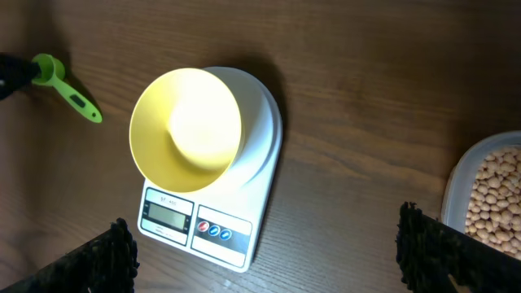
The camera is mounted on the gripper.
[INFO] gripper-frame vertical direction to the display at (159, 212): down
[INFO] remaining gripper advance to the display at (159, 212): 184 mm
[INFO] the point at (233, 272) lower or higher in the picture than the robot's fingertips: lower
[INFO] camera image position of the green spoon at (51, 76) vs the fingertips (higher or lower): higher
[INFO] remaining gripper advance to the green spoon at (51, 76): 312 mm
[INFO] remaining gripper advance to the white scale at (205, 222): 166 mm
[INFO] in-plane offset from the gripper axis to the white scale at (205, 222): left by 61 mm, down by 135 mm
